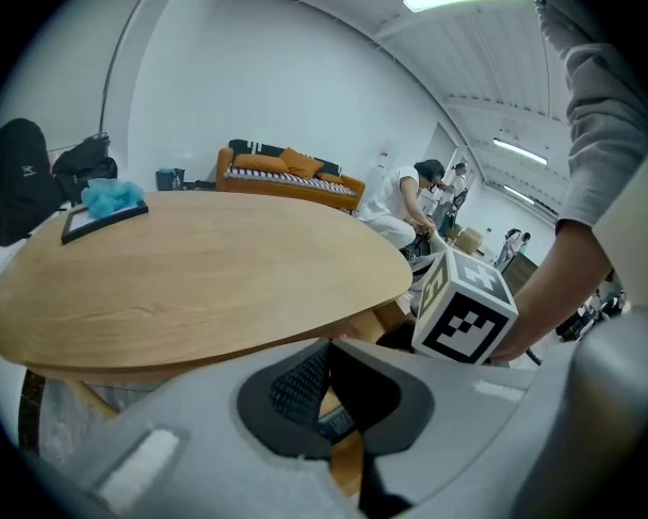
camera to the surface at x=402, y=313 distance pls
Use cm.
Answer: 34.3cm.
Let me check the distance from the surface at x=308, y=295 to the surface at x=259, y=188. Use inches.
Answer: 63.2in.
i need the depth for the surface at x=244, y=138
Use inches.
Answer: 63.2in.
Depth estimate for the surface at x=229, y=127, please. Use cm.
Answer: 144.8cm.
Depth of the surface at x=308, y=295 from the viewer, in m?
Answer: 0.213m.
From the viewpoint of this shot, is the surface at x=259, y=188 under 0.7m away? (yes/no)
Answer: No.
